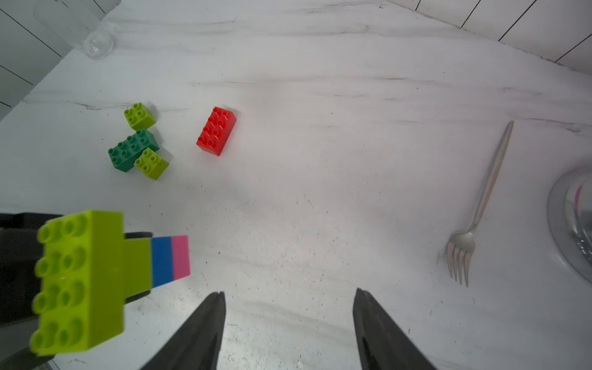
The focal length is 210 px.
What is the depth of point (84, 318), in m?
0.103
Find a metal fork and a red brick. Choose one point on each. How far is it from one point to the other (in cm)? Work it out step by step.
Metal fork: pixel (486, 198), depth ≈ 26.3 cm
Red brick: pixel (217, 131), depth ≈ 30.5 cm
Offset in the image plane ≈ 36.8 cm
Depth offset = 30.5 - 26.3 = 4.2 cm
Straight-line distance = √(offset in the image plane² + depth offset²) = √(36.8² + 4.2²) = 37.0 cm
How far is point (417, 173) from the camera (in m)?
0.282
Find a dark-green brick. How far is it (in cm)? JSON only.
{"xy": [131, 149], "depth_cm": 31.3}
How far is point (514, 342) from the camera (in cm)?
22.5
